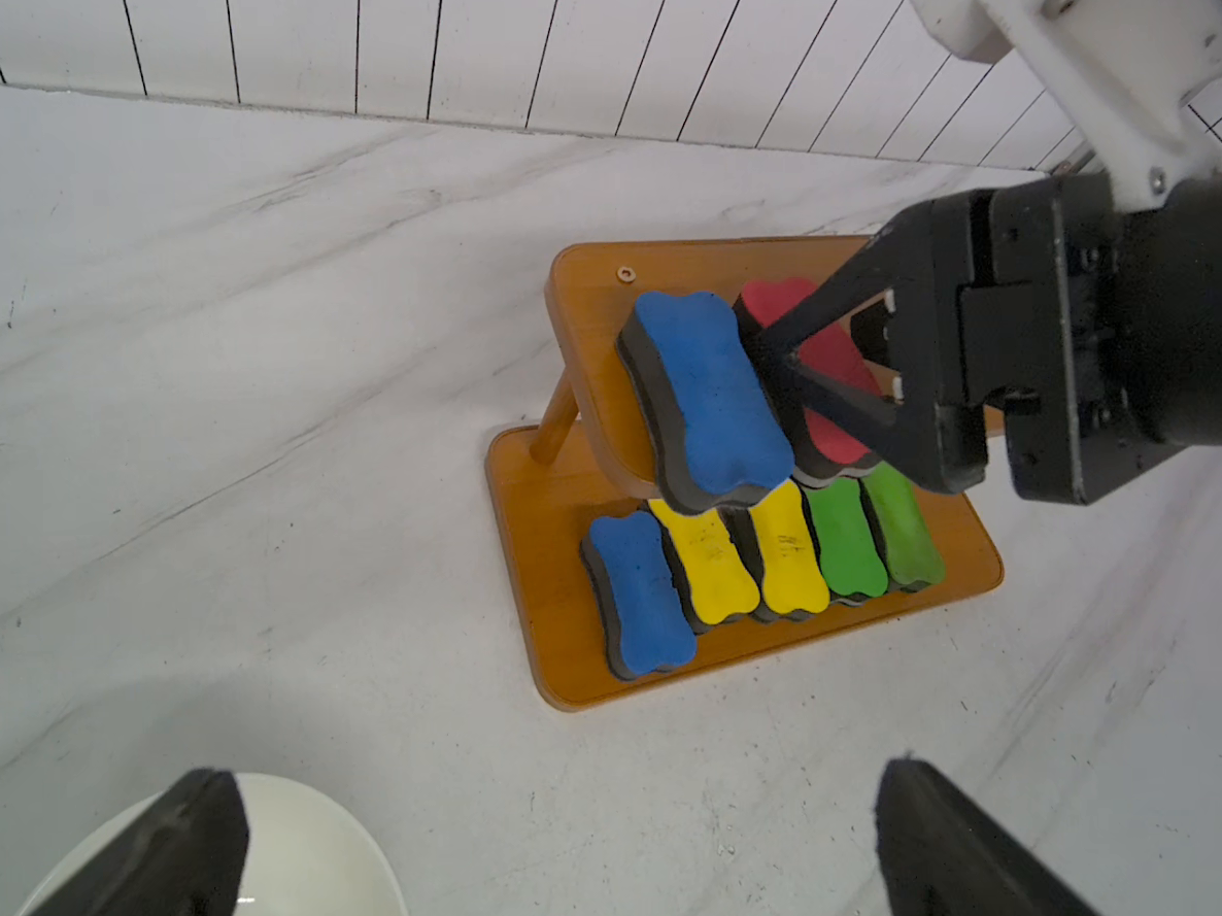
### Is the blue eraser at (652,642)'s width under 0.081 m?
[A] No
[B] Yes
[B]

